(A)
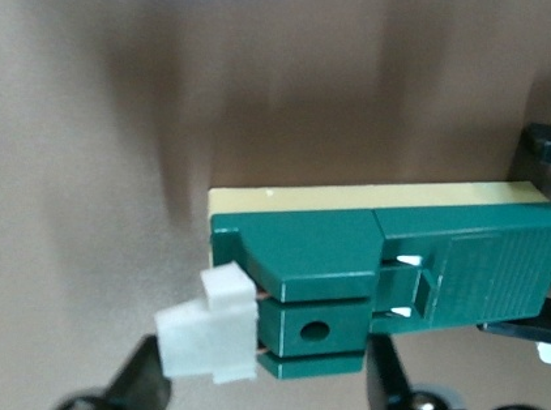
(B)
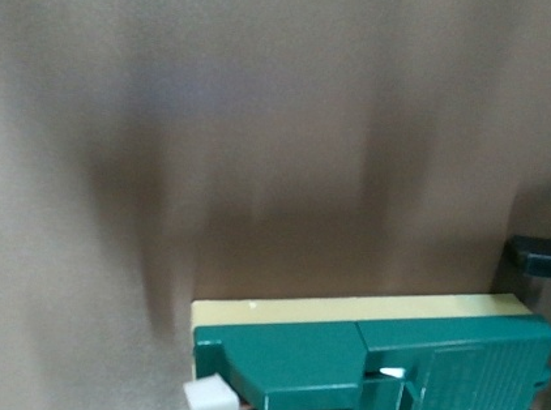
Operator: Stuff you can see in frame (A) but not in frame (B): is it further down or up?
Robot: down
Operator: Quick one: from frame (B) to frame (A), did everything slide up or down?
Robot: up
